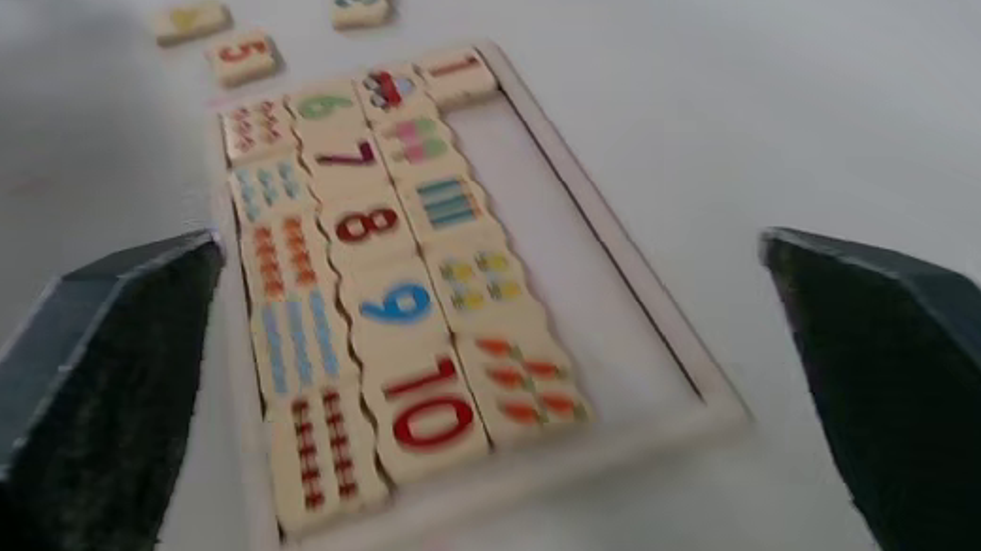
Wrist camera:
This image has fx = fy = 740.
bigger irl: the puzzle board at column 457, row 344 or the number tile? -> puzzle board
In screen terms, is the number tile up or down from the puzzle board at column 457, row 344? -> down
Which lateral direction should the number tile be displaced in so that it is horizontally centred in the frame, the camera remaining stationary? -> right
